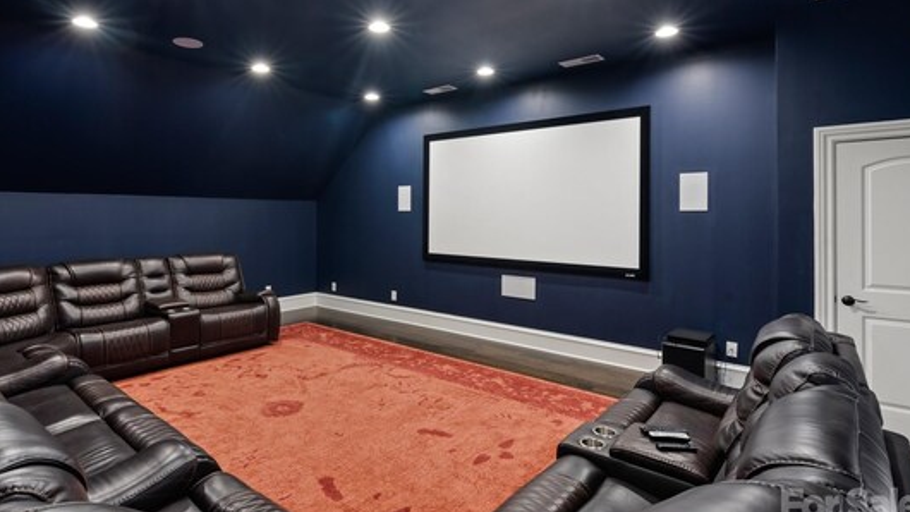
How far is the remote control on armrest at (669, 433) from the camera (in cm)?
177.8
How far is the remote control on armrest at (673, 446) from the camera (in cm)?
172.5
